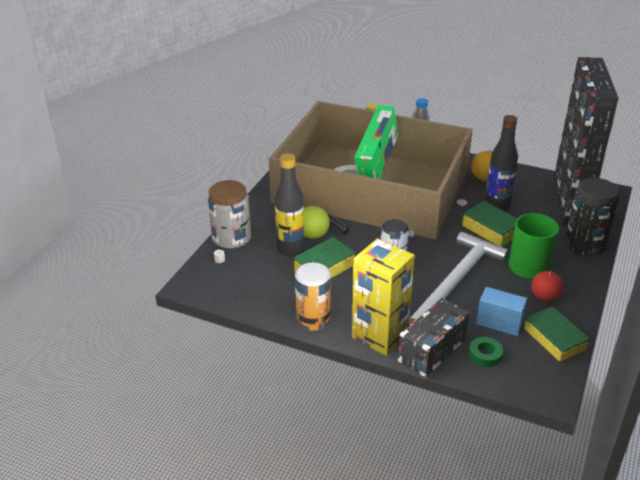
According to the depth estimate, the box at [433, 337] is 144 cm from the camera.
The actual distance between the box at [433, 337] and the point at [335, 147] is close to 79 cm.
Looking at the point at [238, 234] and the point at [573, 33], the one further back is the point at [573, 33].
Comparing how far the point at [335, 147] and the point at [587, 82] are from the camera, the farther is the point at [335, 147].
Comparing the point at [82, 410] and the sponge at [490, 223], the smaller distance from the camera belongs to the sponge at [490, 223].
